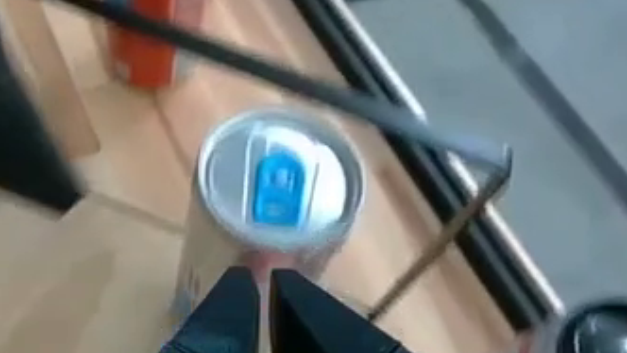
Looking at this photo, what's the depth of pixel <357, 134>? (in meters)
0.440

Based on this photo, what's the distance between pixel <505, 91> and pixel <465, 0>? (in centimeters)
34.9

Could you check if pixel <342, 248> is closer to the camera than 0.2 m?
no

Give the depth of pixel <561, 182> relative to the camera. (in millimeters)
1623

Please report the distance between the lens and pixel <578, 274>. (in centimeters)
148.2

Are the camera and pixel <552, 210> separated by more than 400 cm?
no

